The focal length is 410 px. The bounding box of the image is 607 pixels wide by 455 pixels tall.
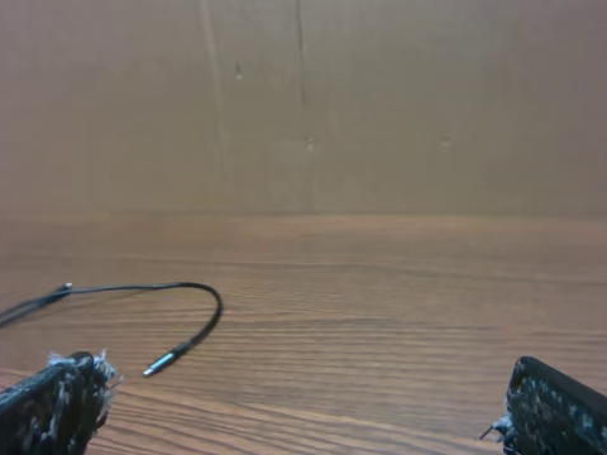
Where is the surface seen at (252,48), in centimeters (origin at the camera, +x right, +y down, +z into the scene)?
(-7.3, -25.5, 58.4)

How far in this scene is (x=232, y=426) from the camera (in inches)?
12.16

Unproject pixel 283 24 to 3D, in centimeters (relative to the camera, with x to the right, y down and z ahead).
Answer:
(-2.7, -27.9, 56.0)

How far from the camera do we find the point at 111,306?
47.5 cm

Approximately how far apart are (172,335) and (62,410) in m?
0.357

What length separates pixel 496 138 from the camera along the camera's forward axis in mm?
549

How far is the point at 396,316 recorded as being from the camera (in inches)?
16.05

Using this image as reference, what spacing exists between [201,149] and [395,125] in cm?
31.0

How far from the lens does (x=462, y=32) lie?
51.0 cm

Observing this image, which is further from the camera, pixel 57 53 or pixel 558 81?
pixel 57 53

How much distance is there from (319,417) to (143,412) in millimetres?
142

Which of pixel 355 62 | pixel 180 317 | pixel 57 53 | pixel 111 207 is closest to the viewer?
pixel 180 317

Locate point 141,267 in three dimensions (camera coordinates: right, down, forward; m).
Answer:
(-0.218, 0.054, 0.556)

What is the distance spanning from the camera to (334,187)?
2.094ft

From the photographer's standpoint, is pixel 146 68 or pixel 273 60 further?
pixel 146 68

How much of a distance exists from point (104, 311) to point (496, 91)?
1.813ft

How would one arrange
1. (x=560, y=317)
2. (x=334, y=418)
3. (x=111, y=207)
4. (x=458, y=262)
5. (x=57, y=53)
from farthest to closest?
(x=111, y=207) → (x=57, y=53) → (x=458, y=262) → (x=560, y=317) → (x=334, y=418)

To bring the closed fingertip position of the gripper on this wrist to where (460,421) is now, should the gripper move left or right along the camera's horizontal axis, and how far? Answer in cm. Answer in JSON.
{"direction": "right", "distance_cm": 11.2}

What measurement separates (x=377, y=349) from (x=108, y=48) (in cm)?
60.3

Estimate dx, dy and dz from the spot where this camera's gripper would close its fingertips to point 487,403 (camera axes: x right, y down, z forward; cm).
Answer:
(13.6, 9.7, 20.7)

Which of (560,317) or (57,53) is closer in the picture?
(560,317)

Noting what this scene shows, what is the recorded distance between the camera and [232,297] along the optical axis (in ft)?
1.538

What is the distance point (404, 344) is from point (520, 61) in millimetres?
387

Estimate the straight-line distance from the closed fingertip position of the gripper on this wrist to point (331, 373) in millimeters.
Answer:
269

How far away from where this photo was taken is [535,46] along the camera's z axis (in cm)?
49.4

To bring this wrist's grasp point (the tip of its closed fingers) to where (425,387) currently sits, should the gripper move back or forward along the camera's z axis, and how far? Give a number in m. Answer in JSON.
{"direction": "forward", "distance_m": 0.228}

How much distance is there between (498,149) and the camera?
553 mm
